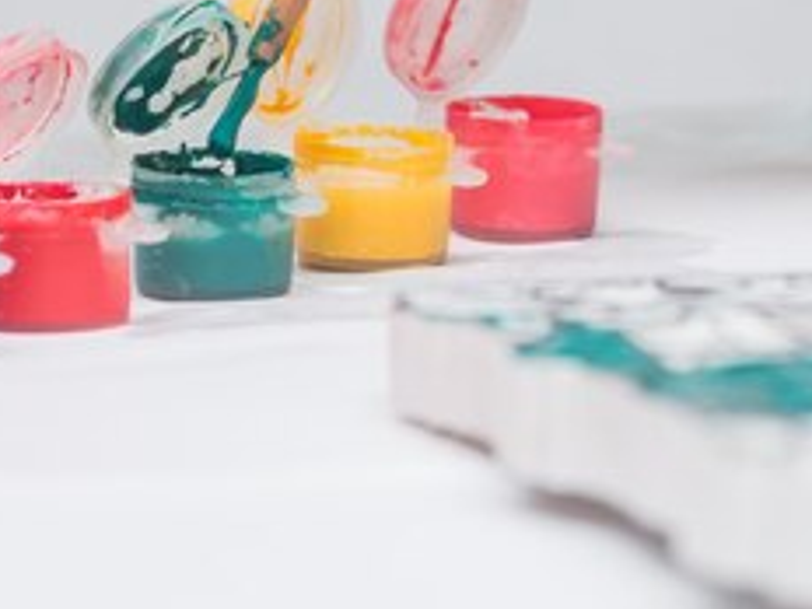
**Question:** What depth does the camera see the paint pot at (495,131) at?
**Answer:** 849 mm.

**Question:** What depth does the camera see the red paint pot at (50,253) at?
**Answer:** 777 mm.

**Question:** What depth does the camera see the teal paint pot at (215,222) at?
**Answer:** 800 mm.

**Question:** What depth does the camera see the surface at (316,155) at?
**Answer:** 835 mm.

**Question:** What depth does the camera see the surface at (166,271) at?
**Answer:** 803 mm.

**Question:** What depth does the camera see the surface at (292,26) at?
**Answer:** 843 mm.

